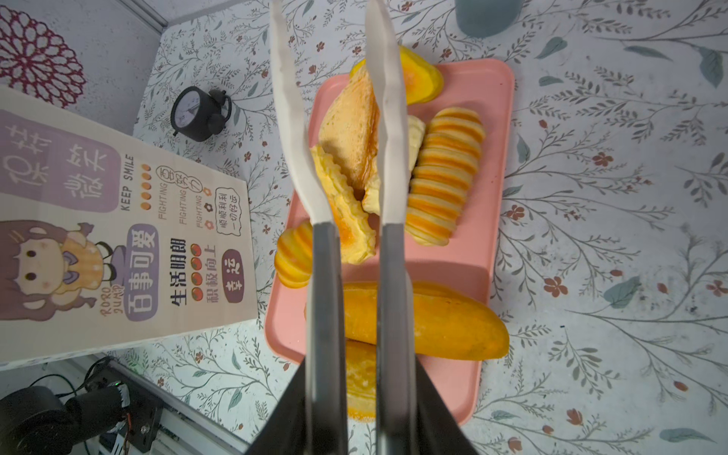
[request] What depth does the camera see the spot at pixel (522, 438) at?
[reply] 234 mm
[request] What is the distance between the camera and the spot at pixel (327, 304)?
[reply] 72 mm
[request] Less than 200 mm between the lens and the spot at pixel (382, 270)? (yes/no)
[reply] Yes
